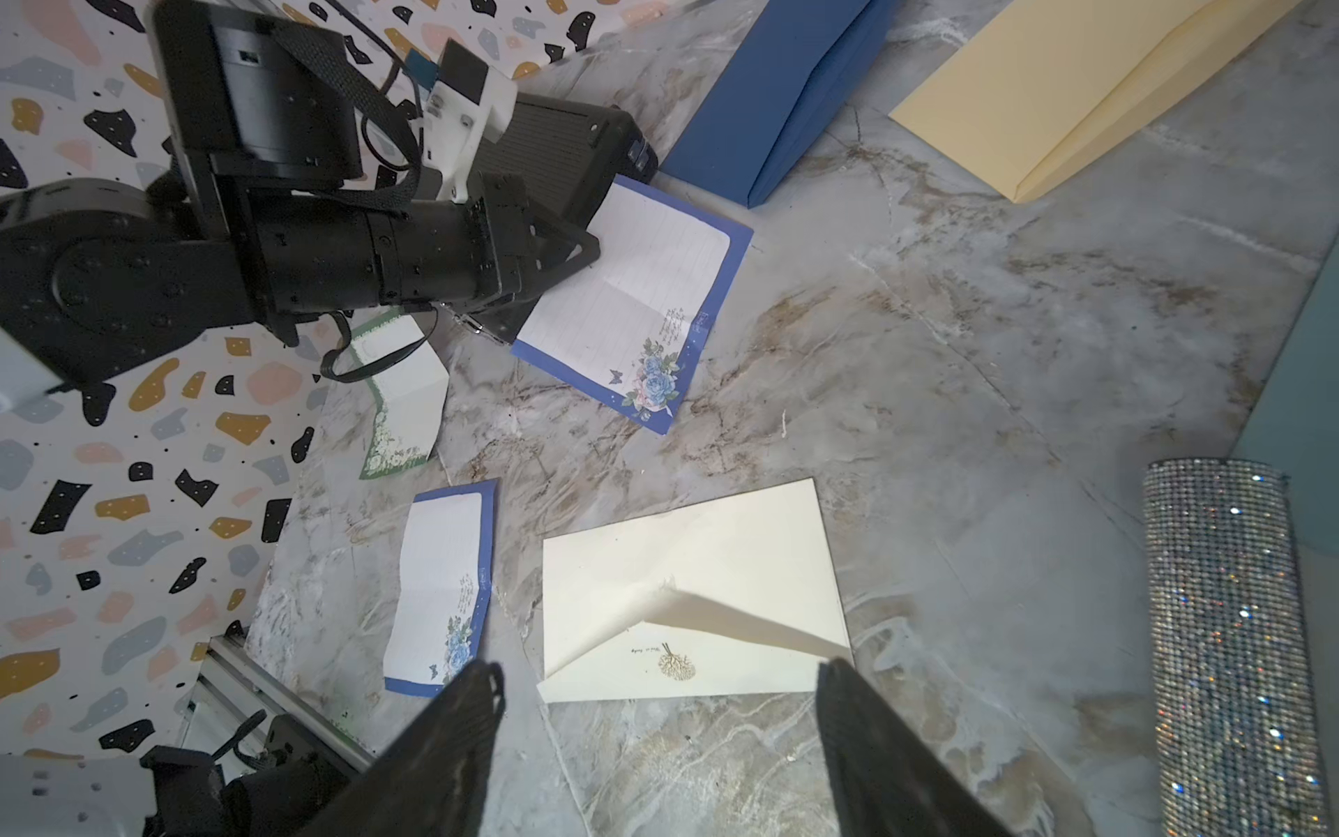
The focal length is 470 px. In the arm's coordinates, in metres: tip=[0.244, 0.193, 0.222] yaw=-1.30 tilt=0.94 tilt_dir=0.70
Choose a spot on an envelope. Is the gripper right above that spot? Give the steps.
Envelope: pixel (690, 600)
Going straight down, the gripper lands at: (844, 638)
Gap right in the image ≈ -0.093 m
Gap up in the image ≈ 0.019 m
Image right, in the arm's axes = (cos(yaw), sin(yaw)) = (cos(-1.30), sin(-1.30)) = (0.267, -0.964)
Image up, in the arm's axes = (-sin(yaw), cos(yaw)) = (0.964, 0.267)
Move = gap right × image right + gap up × image up = -0.093 × (0.267, -0.964) + 0.019 × (0.964, 0.267) = (-0.007, 0.095) m
Target = tip + move = (0.244, 0.193) + (-0.007, 0.095) = (0.237, 0.288) m
Length of the move = √((-0.007)² + 0.095²) = 0.095 m
Lined up (within 0.02 m)? 0.095 ≥ 0.02, so no
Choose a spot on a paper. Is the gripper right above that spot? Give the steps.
Paper: pixel (448, 530)
Going straight down, the gripper lands at: (844, 638)
Gap right in the image ≈ -0.336 m
Gap up in the image ≈ 0.073 m
Image right, in the arm's axes = (cos(yaw), sin(yaw)) = (cos(-1.30), sin(-1.30)) = (0.267, -0.964)
Image up, in the arm's axes = (-sin(yaw), cos(yaw)) = (0.964, 0.267)
Move = gap right × image right + gap up × image up = -0.336 × (0.267, -0.964) + 0.073 × (0.964, 0.267) = (-0.019, 0.343) m
Target = tip + move = (0.244, 0.193) + (-0.019, 0.343) = (0.225, 0.536) m
Length of the move = √((-0.019)² + 0.343²) = 0.344 m
Lined up (within 0.02 m)? 0.344 ≥ 0.02, so no
